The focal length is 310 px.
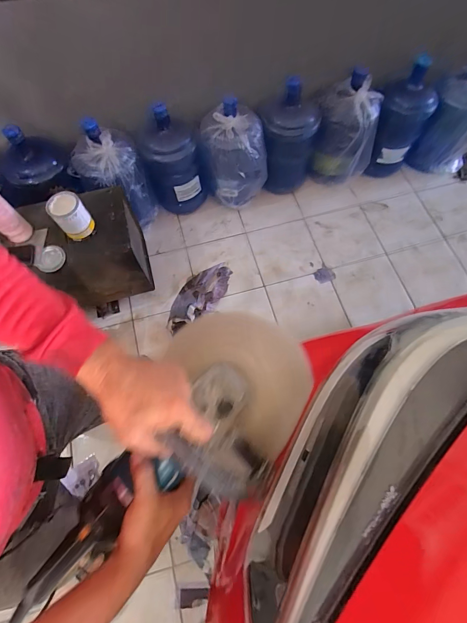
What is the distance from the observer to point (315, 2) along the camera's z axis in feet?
3.713

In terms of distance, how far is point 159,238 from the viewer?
1.485m

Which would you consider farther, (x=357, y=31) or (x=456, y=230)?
(x=456, y=230)

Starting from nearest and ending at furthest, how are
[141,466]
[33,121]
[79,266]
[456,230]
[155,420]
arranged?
[155,420], [141,466], [79,266], [33,121], [456,230]

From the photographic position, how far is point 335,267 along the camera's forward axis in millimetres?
1437

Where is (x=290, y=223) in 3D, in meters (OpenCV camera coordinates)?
(0.279, -0.427, 1.520)

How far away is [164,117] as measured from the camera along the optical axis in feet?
3.961

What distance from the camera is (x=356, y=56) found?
4.577 feet

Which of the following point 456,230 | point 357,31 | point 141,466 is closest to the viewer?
point 141,466

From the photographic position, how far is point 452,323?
34.9cm

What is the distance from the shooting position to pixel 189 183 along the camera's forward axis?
136.1cm

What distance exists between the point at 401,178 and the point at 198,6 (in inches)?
45.58

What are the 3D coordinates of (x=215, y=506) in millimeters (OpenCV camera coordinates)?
(-56, 623, 1005)

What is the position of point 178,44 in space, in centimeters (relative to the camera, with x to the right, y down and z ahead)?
(-21.3, -102.8, 119.8)

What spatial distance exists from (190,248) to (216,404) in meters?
1.157

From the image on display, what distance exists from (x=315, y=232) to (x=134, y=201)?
2.726ft

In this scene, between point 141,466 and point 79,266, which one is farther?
point 79,266

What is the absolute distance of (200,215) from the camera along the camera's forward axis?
1.526 m

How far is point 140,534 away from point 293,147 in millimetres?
1395

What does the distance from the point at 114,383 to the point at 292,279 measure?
117.9 cm

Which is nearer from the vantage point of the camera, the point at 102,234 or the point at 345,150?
the point at 102,234

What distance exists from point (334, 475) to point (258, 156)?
126.2 cm

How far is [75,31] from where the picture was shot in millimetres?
1039
